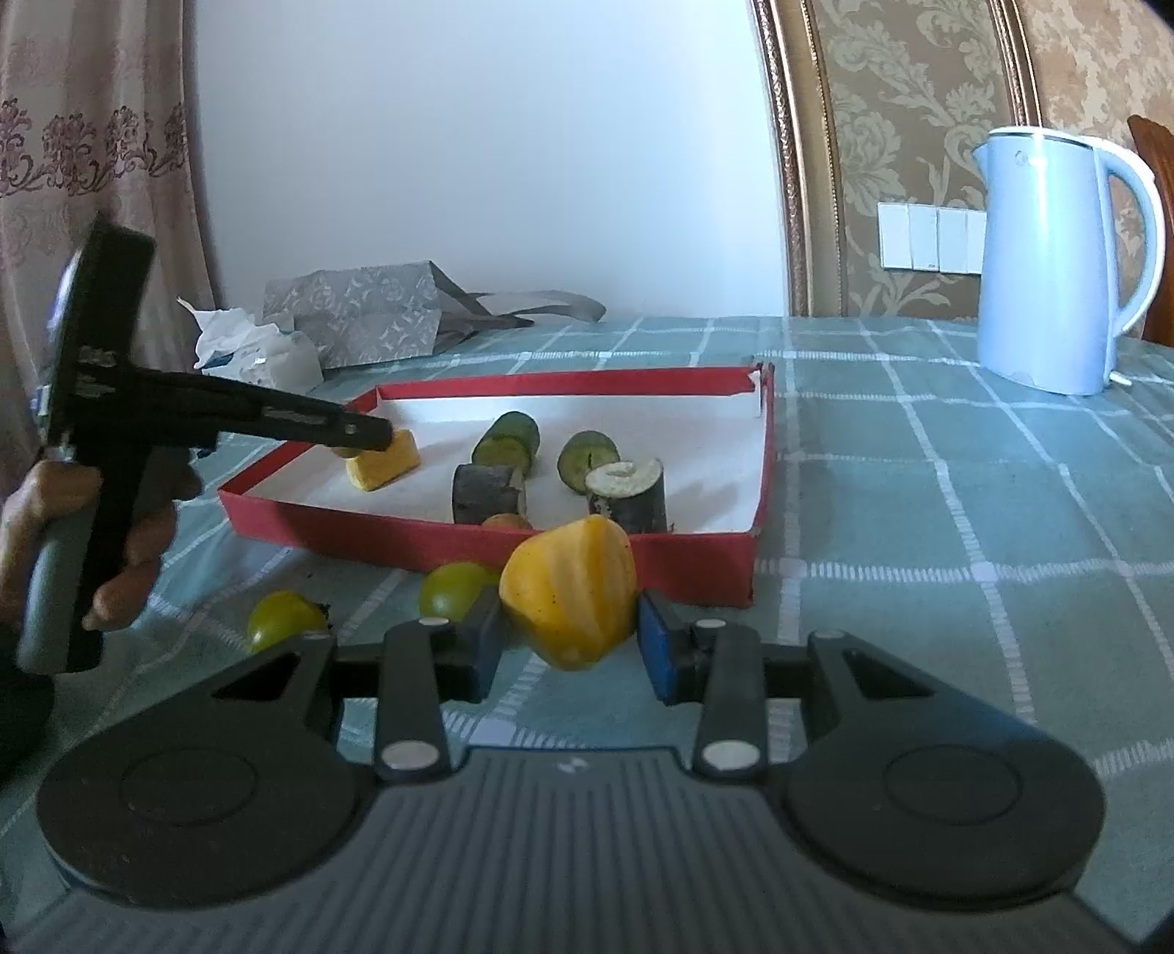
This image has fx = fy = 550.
(1) Which way would a fan aimed from the light blue kettle at the yellow fruit at column 569, row 588 push the air, left or right as seen by the camera?
Solution: left
(2) Is it wrong to say the green fruit at column 283, row 614 isn't to the right of the yellow fruit at column 569, row 588?
Solution: no
(3) If columns are counted from the image's right edge, is the light blue kettle's column number minus the green fruit at column 283, row 614's positive or negative?
Solution: negative
(4) For the yellow fruit at column 569, row 588 and the light blue kettle to be equally far from the camera by moving only the light blue kettle, should the light blue kettle go away from the camera or toward the camera?
Solution: toward the camera
(5) Of the yellow fruit at column 569, row 588 and the light blue kettle, is the light blue kettle the one that isn't nearer the camera?
Solution: yes
